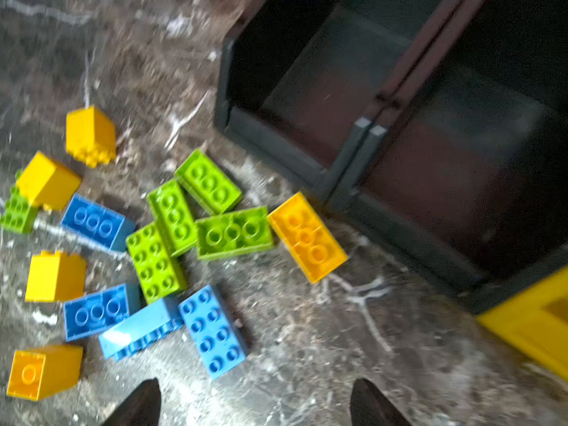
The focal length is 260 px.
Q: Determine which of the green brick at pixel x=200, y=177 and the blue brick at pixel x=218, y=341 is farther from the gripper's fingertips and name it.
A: green brick
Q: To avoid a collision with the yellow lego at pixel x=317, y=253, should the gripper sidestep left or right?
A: left
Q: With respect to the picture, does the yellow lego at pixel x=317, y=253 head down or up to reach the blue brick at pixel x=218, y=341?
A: down
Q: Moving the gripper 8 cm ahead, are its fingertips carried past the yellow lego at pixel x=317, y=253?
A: no
